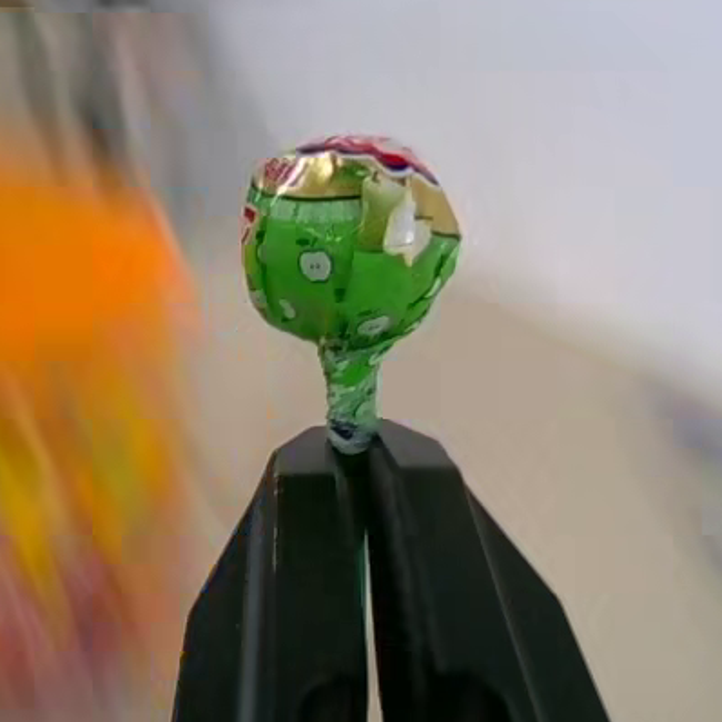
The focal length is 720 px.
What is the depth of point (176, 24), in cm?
81.6
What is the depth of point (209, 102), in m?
0.847
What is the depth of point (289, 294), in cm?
8.0
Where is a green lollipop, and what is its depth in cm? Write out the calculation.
Location: (351, 260)
Edge pixels: (274, 327), (456, 221)
Size in the image = sqrt((456 - 274)**2 + (327 - 221)**2) = 211 px
Physical size ~ 2.4 cm
Depth = focal length * physical size / size in the image = 720 * 2.4 / 211 = 8.2 cm
